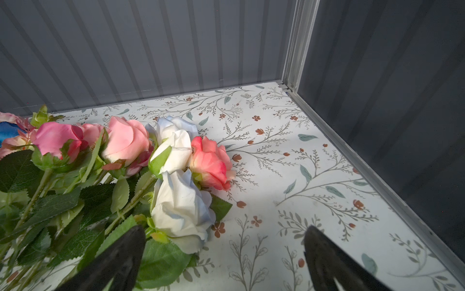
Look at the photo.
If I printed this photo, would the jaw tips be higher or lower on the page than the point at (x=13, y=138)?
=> Lower.
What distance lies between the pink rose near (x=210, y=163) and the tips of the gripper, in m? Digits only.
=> 0.100
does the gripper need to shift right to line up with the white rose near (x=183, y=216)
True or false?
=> False.
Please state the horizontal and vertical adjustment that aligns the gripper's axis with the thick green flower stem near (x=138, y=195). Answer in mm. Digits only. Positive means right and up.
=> (-96, -48)
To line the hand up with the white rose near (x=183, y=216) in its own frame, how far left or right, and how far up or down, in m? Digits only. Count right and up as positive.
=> (-0.035, -0.033)
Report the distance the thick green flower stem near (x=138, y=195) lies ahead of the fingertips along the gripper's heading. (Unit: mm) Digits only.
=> 80
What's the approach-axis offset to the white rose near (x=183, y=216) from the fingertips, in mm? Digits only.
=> 40
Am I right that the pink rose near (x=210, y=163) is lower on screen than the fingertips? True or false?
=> False.
